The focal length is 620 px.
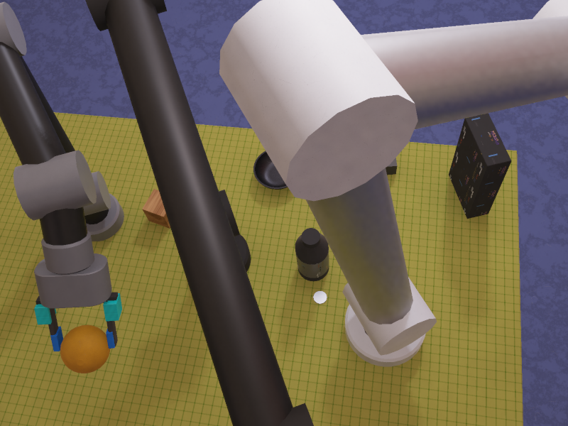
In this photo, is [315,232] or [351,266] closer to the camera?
[351,266]

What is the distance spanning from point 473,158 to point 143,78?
0.584 m

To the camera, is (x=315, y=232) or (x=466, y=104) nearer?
(x=466, y=104)

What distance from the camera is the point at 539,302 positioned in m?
1.971

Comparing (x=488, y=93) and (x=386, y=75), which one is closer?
(x=386, y=75)

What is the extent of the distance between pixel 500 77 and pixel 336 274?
62.6 cm

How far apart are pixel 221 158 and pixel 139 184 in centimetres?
16.5

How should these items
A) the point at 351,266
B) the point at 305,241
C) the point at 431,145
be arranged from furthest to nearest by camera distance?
the point at 431,145
the point at 305,241
the point at 351,266

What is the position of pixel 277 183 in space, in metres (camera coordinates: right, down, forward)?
(-0.011, -0.056, 1.167)

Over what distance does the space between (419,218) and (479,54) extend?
65.8 cm

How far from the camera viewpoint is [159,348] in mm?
1034

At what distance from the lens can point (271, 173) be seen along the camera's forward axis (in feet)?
3.869

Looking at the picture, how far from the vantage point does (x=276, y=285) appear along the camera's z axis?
107.2 centimetres

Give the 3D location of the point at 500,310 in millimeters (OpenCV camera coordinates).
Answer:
(357, 161, 1020)

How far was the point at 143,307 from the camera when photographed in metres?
1.072

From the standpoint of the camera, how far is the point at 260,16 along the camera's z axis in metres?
0.407

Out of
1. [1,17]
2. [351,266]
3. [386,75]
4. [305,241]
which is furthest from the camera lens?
[305,241]

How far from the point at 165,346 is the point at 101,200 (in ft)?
0.883

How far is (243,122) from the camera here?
7.906ft

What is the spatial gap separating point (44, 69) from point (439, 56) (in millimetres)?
2501

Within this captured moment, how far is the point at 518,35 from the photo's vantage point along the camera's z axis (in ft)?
1.676

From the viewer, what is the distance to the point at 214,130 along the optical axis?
124.4 centimetres

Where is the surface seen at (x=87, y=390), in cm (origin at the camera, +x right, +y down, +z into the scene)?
(-32.1, 28.9, 101.0)
